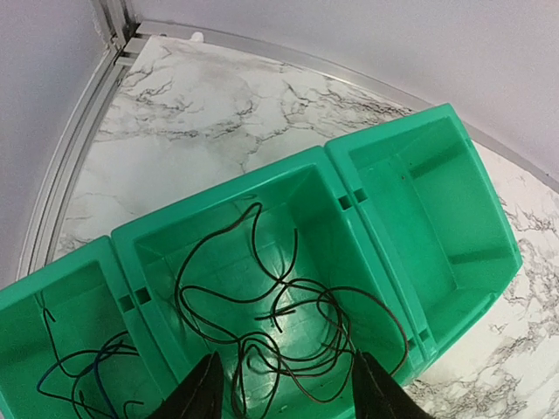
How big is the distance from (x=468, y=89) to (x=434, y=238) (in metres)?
0.176

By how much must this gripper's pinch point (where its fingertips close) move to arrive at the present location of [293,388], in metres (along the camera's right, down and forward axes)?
(0.006, 0.078, 0.105)

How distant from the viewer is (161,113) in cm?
22.6

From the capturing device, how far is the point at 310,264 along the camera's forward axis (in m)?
0.220

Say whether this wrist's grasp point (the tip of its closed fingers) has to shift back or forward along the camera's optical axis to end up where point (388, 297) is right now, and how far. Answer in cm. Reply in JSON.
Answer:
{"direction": "forward", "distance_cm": 5.5}

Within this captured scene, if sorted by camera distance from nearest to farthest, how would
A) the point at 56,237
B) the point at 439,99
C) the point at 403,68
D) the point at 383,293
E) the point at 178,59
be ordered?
the point at 383,293 < the point at 56,237 < the point at 178,59 < the point at 403,68 < the point at 439,99

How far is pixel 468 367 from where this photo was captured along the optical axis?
235 mm

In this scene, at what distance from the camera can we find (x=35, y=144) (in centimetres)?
20.5

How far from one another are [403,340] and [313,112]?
20.0 cm

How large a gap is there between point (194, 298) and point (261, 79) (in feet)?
0.643

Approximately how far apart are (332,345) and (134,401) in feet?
0.520

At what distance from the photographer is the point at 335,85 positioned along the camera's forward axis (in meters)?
0.268

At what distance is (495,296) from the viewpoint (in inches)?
7.98

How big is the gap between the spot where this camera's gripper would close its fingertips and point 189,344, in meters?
0.075

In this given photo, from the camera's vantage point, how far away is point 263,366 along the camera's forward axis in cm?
19.8

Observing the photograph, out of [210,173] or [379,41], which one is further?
[379,41]

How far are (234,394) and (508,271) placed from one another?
0.231m

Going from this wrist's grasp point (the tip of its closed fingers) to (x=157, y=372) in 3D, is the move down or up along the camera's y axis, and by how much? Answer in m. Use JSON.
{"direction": "down", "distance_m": 0.021}

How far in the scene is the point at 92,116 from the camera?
234 mm

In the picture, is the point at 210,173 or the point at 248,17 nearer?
the point at 210,173

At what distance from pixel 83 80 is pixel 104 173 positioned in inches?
5.62

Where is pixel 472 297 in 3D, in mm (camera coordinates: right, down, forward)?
(165, 72, 217)

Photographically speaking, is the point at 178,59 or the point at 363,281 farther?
the point at 178,59

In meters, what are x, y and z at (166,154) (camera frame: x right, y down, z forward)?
(-0.094, -0.048, 0.219)

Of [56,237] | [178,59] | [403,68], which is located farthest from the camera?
[403,68]

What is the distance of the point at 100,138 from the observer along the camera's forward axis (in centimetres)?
21.1

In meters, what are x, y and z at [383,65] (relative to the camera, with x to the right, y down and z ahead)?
(0.106, -0.160, 0.276)
